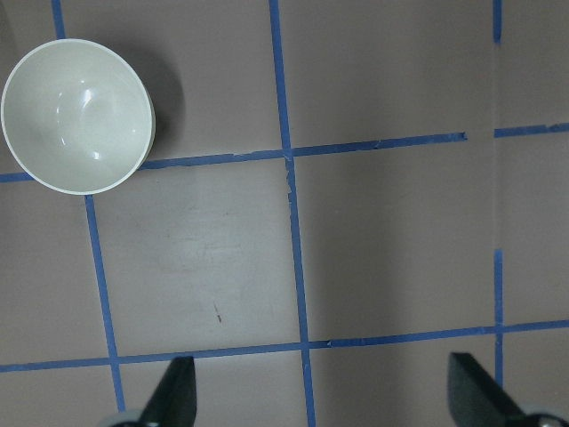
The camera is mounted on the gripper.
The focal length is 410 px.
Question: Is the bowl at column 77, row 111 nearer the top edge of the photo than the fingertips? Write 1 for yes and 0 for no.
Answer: 1

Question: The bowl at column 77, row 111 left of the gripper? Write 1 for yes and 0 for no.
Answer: 1

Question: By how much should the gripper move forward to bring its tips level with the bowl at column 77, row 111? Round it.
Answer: 33 cm

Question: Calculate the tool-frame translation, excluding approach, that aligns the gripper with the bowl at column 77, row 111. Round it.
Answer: left by 25 cm, up by 14 cm

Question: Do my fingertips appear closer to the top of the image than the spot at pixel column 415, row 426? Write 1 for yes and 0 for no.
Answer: 1

